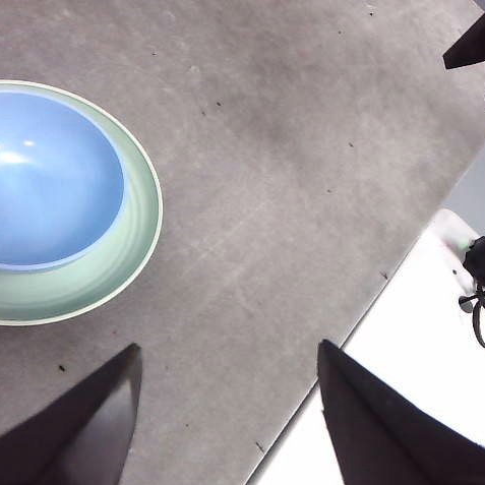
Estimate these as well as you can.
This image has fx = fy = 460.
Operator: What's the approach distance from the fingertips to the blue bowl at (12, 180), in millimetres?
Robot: 248 mm
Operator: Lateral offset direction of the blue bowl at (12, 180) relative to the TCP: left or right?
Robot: left
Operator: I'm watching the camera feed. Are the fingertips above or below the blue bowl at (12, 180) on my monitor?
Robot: below
